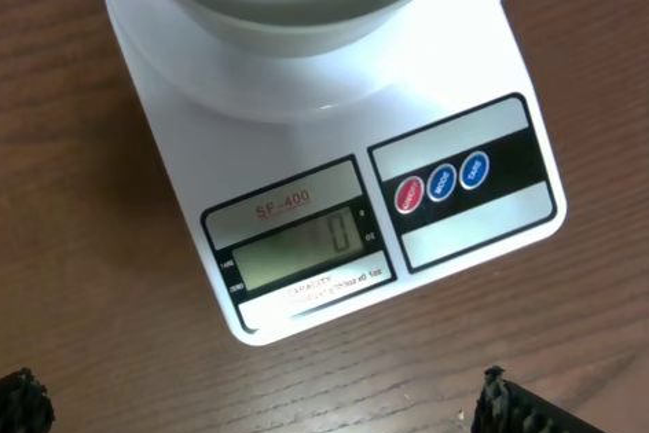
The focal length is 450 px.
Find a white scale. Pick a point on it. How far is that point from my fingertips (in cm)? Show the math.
Where the fingertips would meet: at (260, 406), depth ~ 9.5 cm
White scale: at (358, 157), depth ~ 18.1 cm
Ahead = object depth - fingertip depth = 18.1 - 9.5 = 8.6 cm
Right of the fingertips ~ 3.9 cm
Down from the fingertips ~ -7.0 cm
Total distance = sqrt(ahead**2 + right**2 + down**2) = sqrt(8.6**2 + 3.9**2 + (-7.0)**2) = 11.8 cm
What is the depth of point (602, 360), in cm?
19.9
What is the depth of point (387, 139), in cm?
18.0
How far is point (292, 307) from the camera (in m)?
0.185
